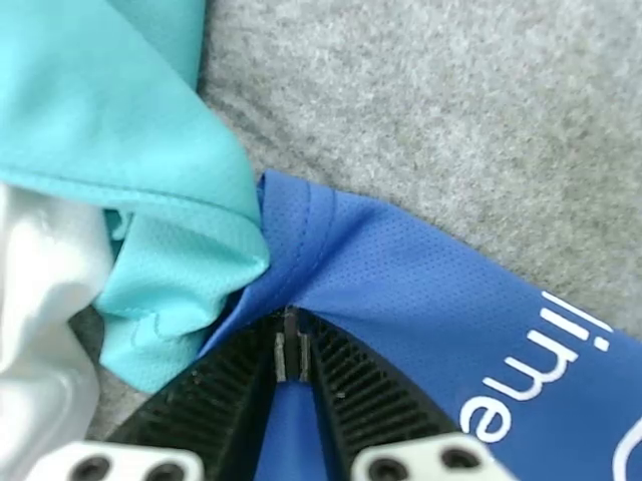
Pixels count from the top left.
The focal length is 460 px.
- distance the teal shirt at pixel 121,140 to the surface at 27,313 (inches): 1.6
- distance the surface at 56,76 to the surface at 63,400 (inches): 3.0
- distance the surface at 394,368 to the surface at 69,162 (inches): 2.9
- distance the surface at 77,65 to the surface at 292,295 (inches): 2.7
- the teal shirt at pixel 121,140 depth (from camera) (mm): 82
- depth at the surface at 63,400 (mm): 108
